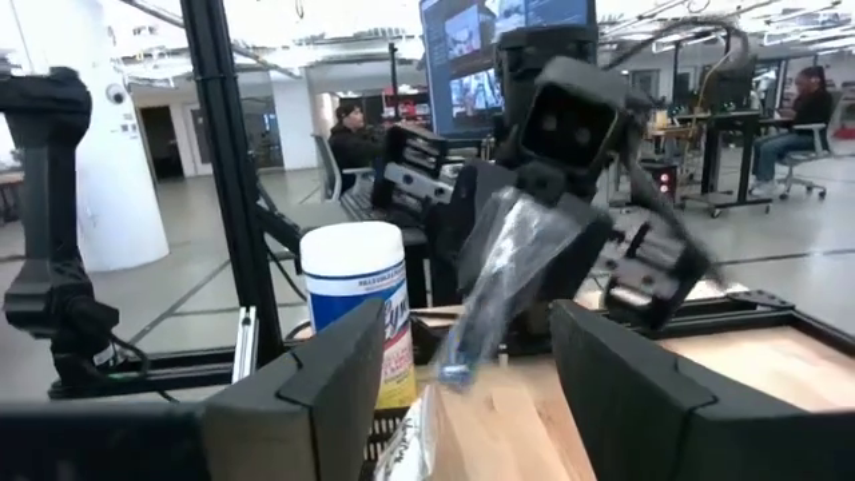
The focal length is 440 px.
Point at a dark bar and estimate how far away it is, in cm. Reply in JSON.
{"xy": [235, 179], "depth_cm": 50.3}
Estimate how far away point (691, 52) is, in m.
4.702
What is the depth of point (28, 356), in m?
2.512
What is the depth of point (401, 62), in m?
4.996
